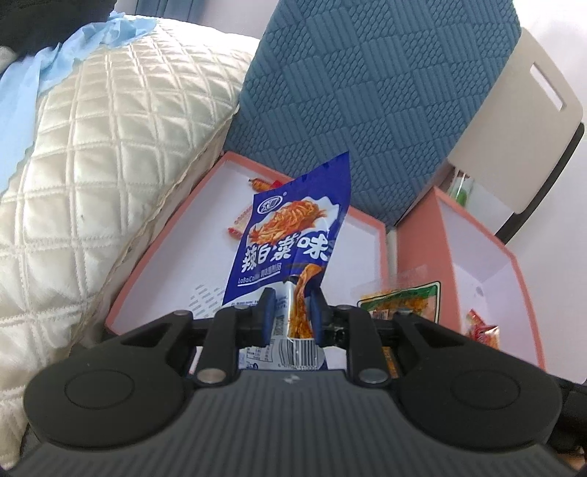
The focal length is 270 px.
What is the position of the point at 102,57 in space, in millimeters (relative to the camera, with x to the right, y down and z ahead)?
(-286, -257, 264)

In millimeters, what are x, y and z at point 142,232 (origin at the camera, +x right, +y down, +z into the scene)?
(-147, -1, 232)

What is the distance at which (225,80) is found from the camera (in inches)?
14.76

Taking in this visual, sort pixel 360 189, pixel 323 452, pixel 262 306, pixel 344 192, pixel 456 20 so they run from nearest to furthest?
1. pixel 323 452
2. pixel 262 306
3. pixel 344 192
4. pixel 456 20
5. pixel 360 189

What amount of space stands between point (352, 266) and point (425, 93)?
30.1 cm

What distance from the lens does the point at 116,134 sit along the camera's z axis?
215mm

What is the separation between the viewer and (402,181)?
0.464 meters

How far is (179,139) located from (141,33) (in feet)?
1.125

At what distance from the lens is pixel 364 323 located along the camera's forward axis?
92mm

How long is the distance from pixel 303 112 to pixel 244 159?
13.2cm

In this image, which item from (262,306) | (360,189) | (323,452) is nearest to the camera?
(323,452)

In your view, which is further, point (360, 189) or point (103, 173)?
point (360, 189)

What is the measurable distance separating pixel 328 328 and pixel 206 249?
0.276 metres

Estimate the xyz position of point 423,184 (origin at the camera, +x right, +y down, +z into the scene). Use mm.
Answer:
(226, -88, 459)

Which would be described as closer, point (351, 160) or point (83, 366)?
point (83, 366)

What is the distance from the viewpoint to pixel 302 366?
13.2 cm

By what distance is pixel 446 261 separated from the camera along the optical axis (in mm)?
345

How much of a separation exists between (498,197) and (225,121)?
586mm

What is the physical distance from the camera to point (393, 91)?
1.218 feet

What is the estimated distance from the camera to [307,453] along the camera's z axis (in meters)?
0.038

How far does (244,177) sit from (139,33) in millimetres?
378

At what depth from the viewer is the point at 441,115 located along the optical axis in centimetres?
37.7

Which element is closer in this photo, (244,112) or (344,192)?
(344,192)
